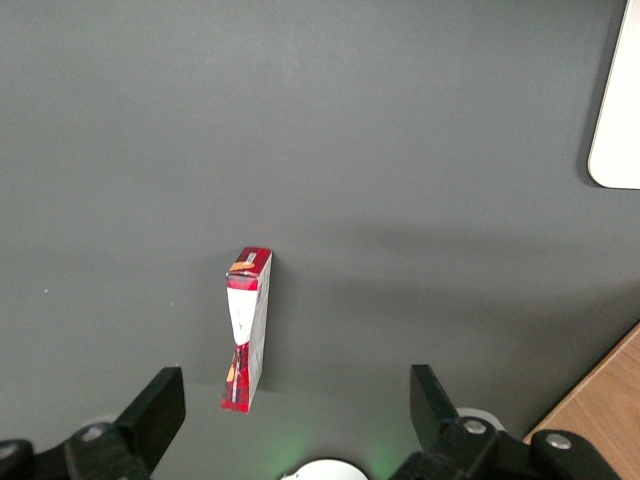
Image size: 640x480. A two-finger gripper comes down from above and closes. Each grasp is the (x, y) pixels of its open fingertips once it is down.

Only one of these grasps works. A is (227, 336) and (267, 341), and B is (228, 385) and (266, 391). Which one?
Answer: A

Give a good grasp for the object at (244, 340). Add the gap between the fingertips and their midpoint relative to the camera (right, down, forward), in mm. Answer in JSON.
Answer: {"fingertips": [[229, 333], [265, 341]], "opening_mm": 51, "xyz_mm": [-102, 125, 527]}

